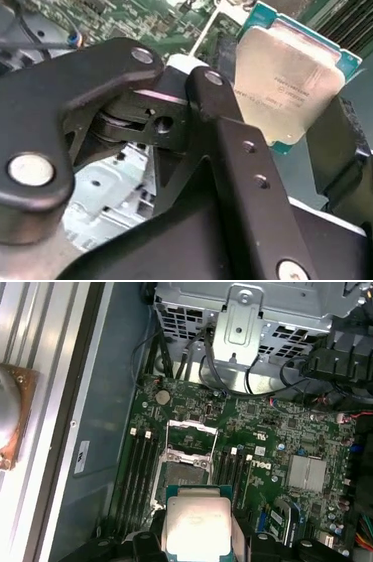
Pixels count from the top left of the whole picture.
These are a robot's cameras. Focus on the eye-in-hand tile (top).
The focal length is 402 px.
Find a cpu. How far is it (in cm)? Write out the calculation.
Location: (284, 81)
Edge pixels: (235, 55), (325, 108)
Size in the image = sqrt((325 - 235)^2 + (108 - 55)^2) = 104 px
True size ≈ 4.0 cm
Depth = focal length * true size / size in the image = 402 * 4.0 / 104 = 15.5 cm
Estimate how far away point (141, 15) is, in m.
0.304
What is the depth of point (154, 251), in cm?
6.2
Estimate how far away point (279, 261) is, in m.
0.063
